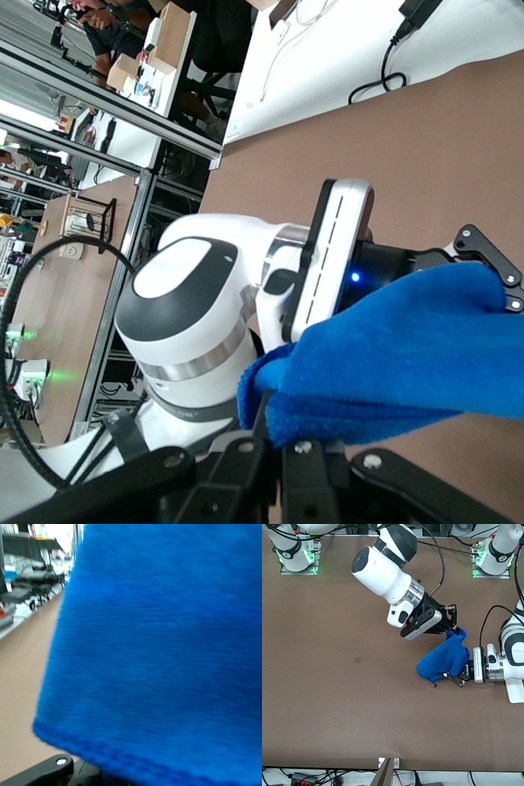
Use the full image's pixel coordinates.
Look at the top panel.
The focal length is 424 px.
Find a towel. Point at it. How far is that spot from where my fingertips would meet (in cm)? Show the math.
Where the fingertips would meet: at (288, 417), depth ≈ 16.4 cm
Towel: at (488, 350), depth ≈ 14.8 cm
Forward = object depth - fingertip depth = 14.8 - 16.4 = -1.6 cm
Right of the fingertips ≈ 7.1 cm
Down from the fingertips ≈ -2.9 cm
Distance = √(forward² + right² + down²) = √((-1.6)² + 7.1² + (-2.9)²) = 7.8 cm
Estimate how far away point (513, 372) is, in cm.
14.3
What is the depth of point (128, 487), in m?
0.10
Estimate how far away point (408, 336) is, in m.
0.15
